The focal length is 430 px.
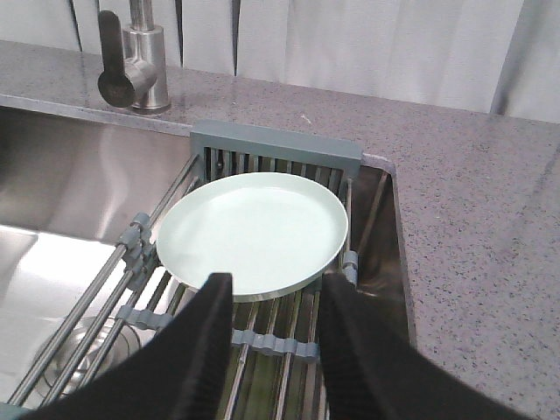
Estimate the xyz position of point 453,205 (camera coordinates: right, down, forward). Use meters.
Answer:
(0.164, 0.009, 0.410)

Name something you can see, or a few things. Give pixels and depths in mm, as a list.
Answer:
- plate (254, 228): 441 mm
- drying rack (276, 153): 484 mm

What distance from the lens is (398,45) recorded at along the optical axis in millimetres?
582

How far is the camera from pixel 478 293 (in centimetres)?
31.8

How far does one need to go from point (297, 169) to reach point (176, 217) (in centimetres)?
14.6

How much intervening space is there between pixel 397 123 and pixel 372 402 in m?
0.520

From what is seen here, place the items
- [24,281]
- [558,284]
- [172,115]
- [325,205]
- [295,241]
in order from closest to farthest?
[558,284] < [295,241] < [325,205] < [172,115] < [24,281]

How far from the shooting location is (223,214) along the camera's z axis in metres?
0.460

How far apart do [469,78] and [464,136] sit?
0.102 m

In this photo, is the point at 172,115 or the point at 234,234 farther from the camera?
the point at 172,115

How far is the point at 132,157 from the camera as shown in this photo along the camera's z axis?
1.741 feet

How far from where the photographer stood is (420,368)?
7.4 centimetres

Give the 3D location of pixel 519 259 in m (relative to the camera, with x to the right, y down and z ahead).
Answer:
(0.193, 0.051, 0.351)

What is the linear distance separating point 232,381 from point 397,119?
1.270 ft

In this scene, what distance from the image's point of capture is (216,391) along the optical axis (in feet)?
0.307

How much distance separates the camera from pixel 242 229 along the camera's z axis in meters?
0.442

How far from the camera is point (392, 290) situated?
13.61 inches

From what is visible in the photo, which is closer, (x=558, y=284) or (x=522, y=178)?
(x=558, y=284)
